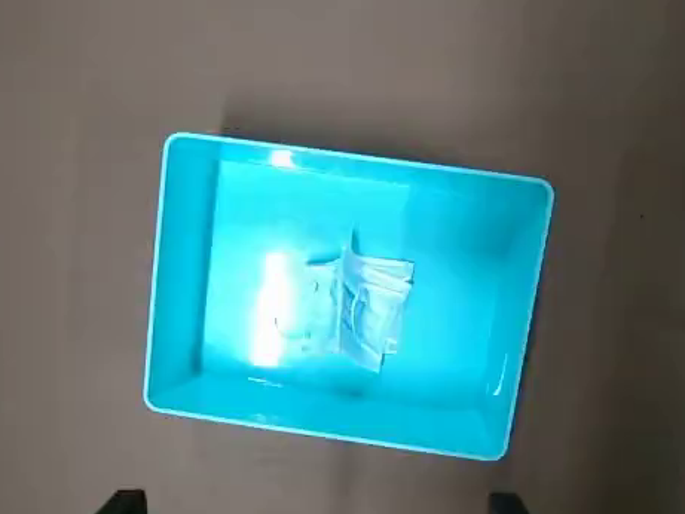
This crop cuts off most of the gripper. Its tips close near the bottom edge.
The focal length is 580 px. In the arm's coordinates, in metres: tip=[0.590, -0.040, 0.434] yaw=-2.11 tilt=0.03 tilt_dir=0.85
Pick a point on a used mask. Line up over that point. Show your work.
Used mask: pixel (367, 306)
Going straight down, the gripper lands at: (365, 313)
Error right in the image ≈ 0.002 m
Error up in the image ≈ 0.006 m
Image right, in the arm's axes = (cos(yaw), sin(yaw)) = (cos(-2.11), sin(-2.11)) = (-0.513, -0.858)
Image up, in the arm's axes = (-sin(yaw), cos(yaw)) = (0.858, -0.513)
Move = error right × image right + error up × image up = 0.002 × (-0.513, -0.858) + 0.006 × (0.858, -0.513) = (0.004, -0.005) m
New position = tip + move = (0.590, -0.040) + (0.004, -0.005) = (0.594, -0.045) m
Distance to move = √(0.004² + (-0.005)²) = 0.006 m
Lined up before moving (within 0.02 m)? 0.006 < 0.02, so yes
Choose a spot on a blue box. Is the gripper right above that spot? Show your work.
Blue box: pixel (346, 394)
Going straight down, the gripper lands at: (365, 313)
Error right in the image ≈ -0.019 m
Error up in the image ≈ -0.086 m
Image right, in the arm's axes = (cos(yaw), sin(yaw)) = (cos(-2.11), sin(-2.11)) = (-0.513, -0.858)
Image up, in the arm's axes = (-sin(yaw), cos(yaw)) = (0.858, -0.513)
Move = error right × image right + error up × image up = -0.019 × (-0.513, -0.858) + (-0.086) × (0.858, -0.513) = (-0.064, 0.060) m
New position = tip + move = (0.590, -0.040) + (-0.064, 0.060) = (0.526, 0.020) m
Distance to move = √((-0.064)² + 0.060²) = 0.088 m
Lined up (within 0.02 m)? 0.088 ≥ 0.02, so no
